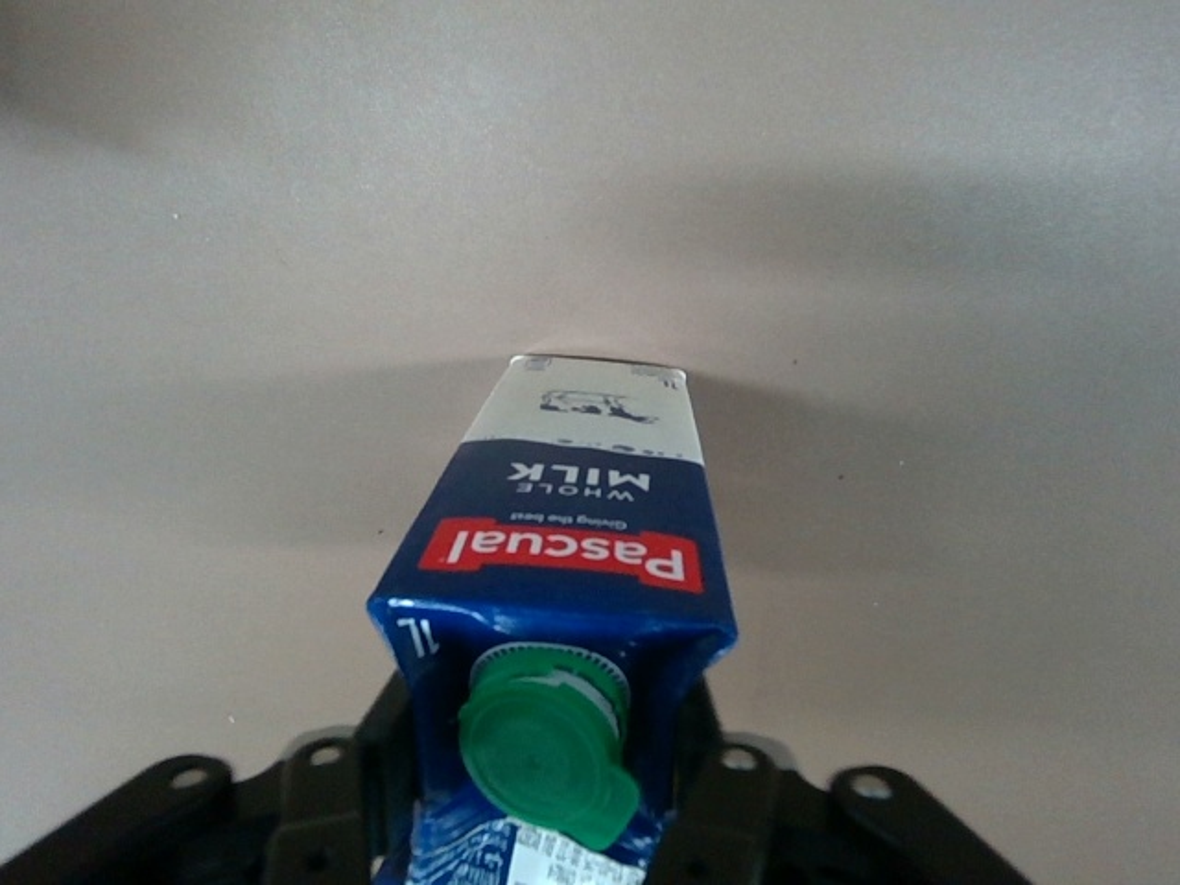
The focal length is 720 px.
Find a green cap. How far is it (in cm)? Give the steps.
Location: (552, 747)
Edges: (549, 644), (549, 828)
Apparent size = 828 − 644 = 184 px
Physical size ≈ 3.3 cm
Depth = focal length × physical size / apparent size = 720 × 3.3 / 184 = 12.9 cm
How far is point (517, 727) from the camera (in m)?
0.120
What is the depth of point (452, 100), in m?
0.270
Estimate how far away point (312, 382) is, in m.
0.314
